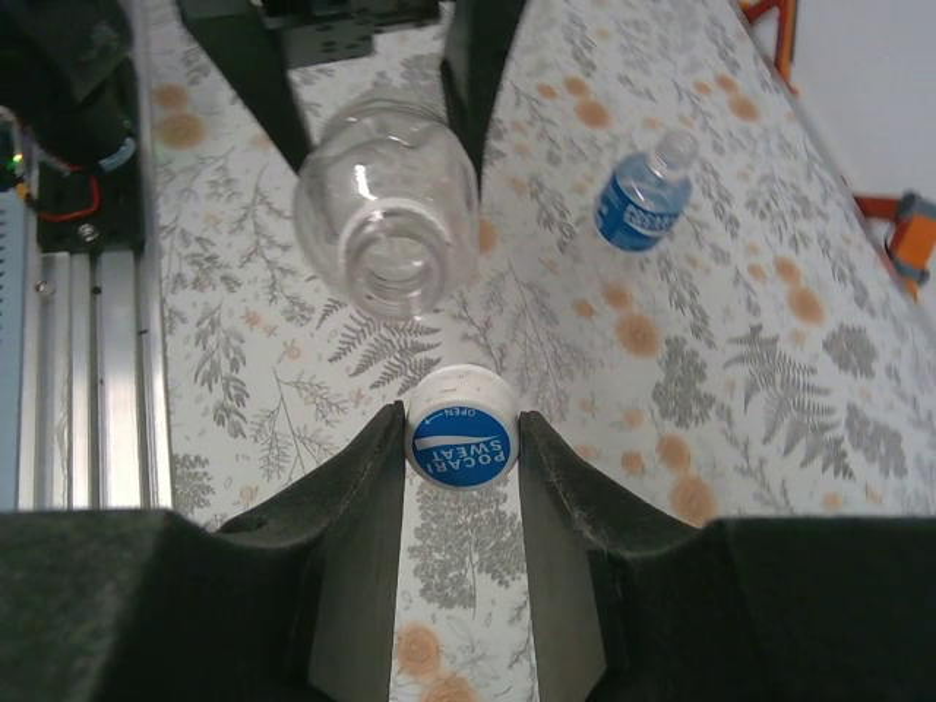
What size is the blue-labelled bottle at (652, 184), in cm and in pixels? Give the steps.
Actual span: about 9.2 cm
Endpoints: (616, 244), (685, 130)
Span in the image = sqrt((685 - 616)^2 + (244 - 130)^2) = 133 px
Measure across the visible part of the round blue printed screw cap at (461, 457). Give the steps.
Actual span: about 1.9 cm
Endpoints: (461, 407), (461, 486)
Span in the image = 486 - 407 = 79 px
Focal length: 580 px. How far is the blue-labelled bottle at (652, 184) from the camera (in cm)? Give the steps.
Distance from the camera = focal length * actual span / span in the image = 580 * 9.2 / 133 = 40.1 cm
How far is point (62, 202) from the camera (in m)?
0.432
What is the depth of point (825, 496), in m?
0.482
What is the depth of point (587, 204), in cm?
56.0
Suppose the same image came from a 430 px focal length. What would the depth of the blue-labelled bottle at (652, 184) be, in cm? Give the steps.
Distance from the camera = focal length * actual span / span in the image = 430 * 9.2 / 133 = 29.7 cm
